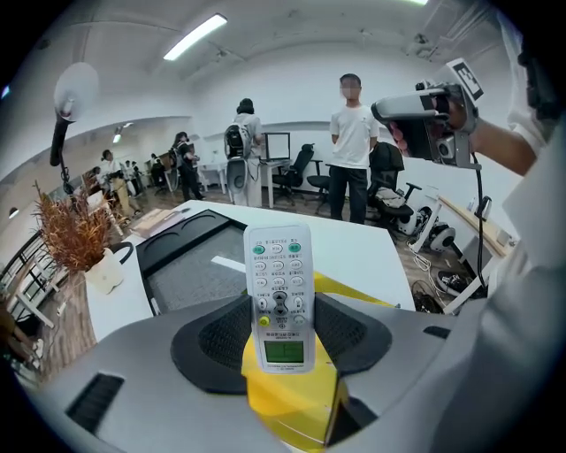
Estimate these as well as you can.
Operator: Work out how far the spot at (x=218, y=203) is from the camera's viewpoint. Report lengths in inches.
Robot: About 22.5 in.
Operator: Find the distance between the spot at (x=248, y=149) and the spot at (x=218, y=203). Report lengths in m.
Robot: About 1.250 m.
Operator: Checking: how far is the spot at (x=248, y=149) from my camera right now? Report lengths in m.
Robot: About 1.480 m.
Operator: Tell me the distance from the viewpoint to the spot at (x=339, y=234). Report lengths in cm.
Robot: About 35.0 cm.
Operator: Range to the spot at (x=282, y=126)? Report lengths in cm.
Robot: About 230.5 cm.
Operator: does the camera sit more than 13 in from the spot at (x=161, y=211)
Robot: Yes.
